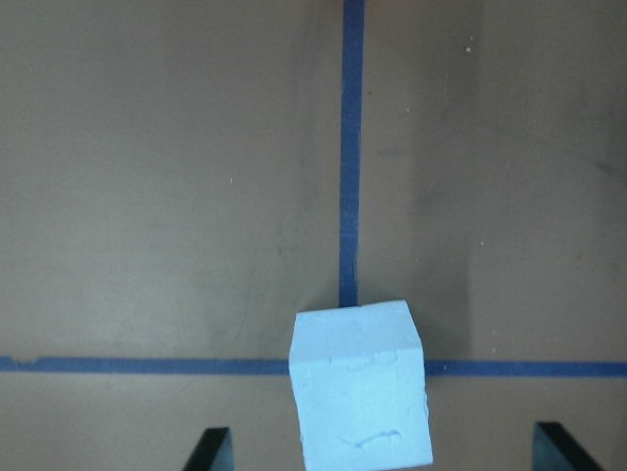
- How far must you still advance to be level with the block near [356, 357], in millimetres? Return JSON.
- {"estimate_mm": 58}
